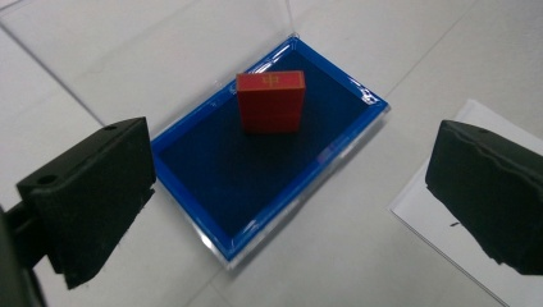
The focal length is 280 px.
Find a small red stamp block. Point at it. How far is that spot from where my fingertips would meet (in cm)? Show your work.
Where the fingertips would meet: pixel (283, 141), depth ≈ 10.8 cm
Small red stamp block: pixel (270, 91), depth ≈ 13.1 cm
Forward = object depth - fingertip depth = 13.1 - 10.8 = 2.3 cm
Right of the fingertips ≈ -0.5 cm
Down from the fingertips ≈ -2.5 cm
Total distance = √(forward² + right² + down²) = √(2.3² + (-0.5)² + (-2.5)²) = 3.4 cm
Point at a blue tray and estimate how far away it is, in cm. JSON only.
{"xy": [236, 175], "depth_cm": 15.7}
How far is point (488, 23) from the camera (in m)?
0.225
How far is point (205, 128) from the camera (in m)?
0.170
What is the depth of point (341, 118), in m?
0.172
